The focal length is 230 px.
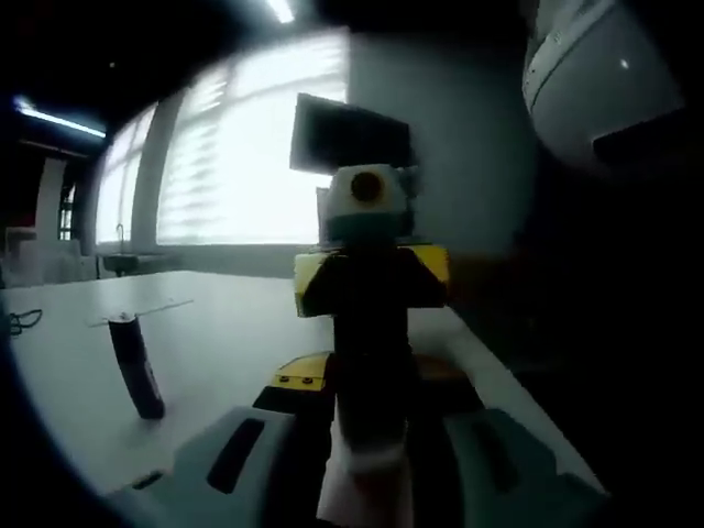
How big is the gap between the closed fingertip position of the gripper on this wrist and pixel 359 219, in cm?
11.1

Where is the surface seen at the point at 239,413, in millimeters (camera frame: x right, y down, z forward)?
(-39, 51, 55)

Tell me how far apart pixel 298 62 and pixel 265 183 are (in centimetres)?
106.5

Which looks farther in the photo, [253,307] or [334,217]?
[253,307]

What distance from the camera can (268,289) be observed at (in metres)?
0.66

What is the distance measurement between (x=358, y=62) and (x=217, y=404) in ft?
6.04

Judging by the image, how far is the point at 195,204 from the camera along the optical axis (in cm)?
144.3

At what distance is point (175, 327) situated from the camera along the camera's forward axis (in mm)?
285

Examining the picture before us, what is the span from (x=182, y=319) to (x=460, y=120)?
1516 millimetres

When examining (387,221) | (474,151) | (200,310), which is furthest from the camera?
(474,151)

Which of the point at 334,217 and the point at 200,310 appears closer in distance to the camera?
the point at 334,217

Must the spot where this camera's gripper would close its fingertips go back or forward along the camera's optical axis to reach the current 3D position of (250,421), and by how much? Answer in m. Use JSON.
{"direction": "back", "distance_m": 0.072}

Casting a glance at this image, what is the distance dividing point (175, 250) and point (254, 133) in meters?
1.12

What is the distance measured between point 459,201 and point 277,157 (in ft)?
3.66

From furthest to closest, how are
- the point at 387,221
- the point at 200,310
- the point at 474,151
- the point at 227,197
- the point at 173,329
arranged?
the point at 227,197, the point at 474,151, the point at 200,310, the point at 173,329, the point at 387,221

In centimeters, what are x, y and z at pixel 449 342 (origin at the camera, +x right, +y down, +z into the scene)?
(12.1, 11.7, 27.9)

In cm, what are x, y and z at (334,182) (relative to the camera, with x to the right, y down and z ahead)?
(-2.2, -6.7, 20.7)

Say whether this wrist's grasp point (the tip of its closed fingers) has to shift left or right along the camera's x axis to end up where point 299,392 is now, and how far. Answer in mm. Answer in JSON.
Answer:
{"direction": "left", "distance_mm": 19}

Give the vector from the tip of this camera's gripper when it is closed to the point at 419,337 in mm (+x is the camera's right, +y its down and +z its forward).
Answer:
(90, 67, 186)

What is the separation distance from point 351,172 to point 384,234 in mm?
64

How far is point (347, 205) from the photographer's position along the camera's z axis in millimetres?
200

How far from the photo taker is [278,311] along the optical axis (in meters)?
0.44

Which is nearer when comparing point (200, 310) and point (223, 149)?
point (200, 310)

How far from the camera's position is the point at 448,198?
1145 mm

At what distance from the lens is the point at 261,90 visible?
4.480 ft

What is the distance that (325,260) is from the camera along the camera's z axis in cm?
9.8

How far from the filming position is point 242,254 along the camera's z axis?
1.36 m
